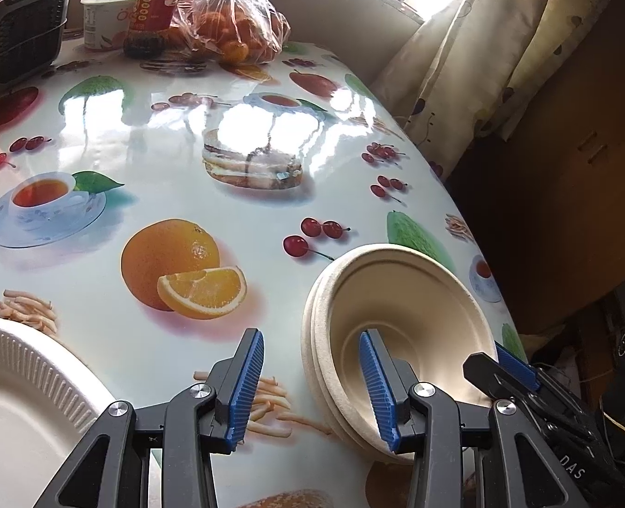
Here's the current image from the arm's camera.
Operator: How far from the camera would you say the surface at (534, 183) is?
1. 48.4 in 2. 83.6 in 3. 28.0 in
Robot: 3
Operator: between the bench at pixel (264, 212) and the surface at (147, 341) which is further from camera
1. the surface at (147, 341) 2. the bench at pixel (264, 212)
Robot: 2
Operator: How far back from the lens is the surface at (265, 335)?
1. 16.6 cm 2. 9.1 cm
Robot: 1
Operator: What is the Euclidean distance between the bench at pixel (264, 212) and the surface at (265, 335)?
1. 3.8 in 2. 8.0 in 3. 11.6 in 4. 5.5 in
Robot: 1
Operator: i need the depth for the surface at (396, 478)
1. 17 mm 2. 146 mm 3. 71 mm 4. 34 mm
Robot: 2
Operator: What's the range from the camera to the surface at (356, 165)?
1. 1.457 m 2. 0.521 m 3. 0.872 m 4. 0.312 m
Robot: 4
